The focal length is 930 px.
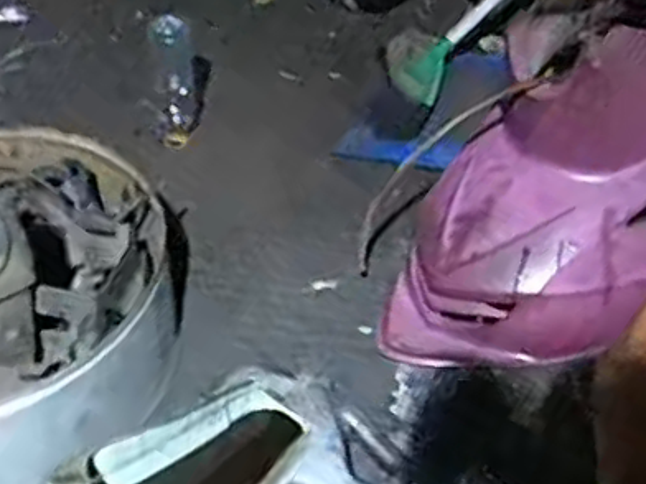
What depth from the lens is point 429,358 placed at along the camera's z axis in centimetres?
99.9

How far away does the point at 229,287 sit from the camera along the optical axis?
1.074 meters

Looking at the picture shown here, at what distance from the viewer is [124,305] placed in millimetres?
1081

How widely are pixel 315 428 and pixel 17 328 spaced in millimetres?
297

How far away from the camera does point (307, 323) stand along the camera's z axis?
1.066 metres

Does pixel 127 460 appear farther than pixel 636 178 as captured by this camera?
No

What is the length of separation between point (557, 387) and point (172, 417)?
399 mm

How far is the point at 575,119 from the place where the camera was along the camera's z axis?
96.3cm

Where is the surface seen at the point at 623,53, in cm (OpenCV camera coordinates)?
(30.7, -19.3, 93.2)

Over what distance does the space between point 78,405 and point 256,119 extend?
2.454 ft

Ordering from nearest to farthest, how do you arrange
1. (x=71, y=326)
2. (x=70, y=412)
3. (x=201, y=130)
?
(x=70, y=412) → (x=71, y=326) → (x=201, y=130)

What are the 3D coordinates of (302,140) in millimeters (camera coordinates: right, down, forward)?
(-32, -161, 1488)

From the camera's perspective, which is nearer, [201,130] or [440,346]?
[440,346]

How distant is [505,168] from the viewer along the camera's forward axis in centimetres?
99.9

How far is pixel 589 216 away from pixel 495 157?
12.1cm

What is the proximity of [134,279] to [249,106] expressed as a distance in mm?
496

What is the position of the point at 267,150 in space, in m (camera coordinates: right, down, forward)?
(-0.088, -0.147, 1.508)

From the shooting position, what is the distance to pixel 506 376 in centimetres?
98.4

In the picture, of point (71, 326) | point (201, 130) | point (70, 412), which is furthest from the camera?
point (201, 130)

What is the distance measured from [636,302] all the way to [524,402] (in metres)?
0.158

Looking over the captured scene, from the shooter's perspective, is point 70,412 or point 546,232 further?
point 546,232

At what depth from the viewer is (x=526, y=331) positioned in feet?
3.202

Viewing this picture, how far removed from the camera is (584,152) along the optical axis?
38.23 inches
